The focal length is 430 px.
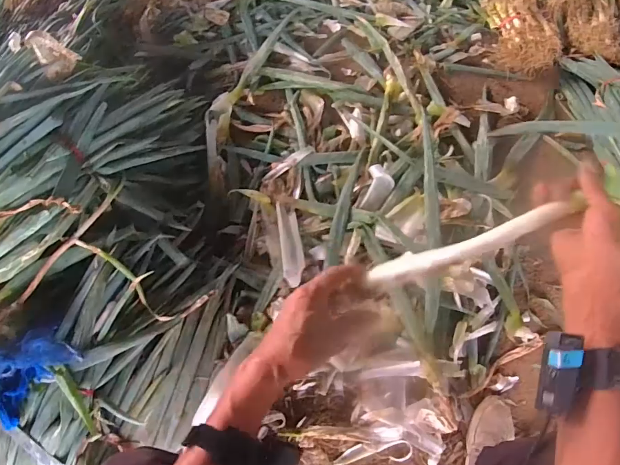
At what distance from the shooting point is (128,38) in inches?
46.91

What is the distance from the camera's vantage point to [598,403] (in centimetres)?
27.4

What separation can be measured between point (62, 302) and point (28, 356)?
0.137 metres

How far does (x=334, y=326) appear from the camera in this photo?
0.386m

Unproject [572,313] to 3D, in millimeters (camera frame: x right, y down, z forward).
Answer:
(235, 67, 325)

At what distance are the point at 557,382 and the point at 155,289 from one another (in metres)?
0.705

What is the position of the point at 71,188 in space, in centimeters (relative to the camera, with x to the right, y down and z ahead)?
(-43.8, -9.4, 69.0)

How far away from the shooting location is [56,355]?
592 millimetres

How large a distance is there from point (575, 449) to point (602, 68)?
119.5 centimetres

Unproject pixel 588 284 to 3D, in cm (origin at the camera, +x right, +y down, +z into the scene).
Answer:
(24.7, 3.9, 31.9)

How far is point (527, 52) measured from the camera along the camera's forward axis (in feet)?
3.835

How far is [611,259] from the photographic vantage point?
311mm

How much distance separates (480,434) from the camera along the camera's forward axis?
27.55 inches

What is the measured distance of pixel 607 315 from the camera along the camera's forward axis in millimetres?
299

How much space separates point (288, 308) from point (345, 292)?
7.7 centimetres

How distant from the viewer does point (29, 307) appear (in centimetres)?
64.7
